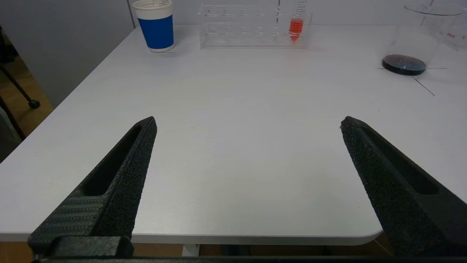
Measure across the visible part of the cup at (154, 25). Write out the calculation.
Real size ≈ 6.5 cm
Edges: (141, 26), (173, 24)
Apparent size = √((173 - 141)² + (26 - 24)²) = 32 px
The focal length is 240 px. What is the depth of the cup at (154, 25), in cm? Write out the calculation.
Distance = focal length · real size / apparent size = 240 · 6.5 / 32 = 48.8 cm
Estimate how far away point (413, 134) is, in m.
0.308
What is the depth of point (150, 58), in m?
0.491
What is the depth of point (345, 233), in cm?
20.8
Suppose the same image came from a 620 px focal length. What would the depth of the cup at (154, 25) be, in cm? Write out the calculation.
Distance = focal length · real size / apparent size = 620 · 6.5 / 32 = 125.9 cm
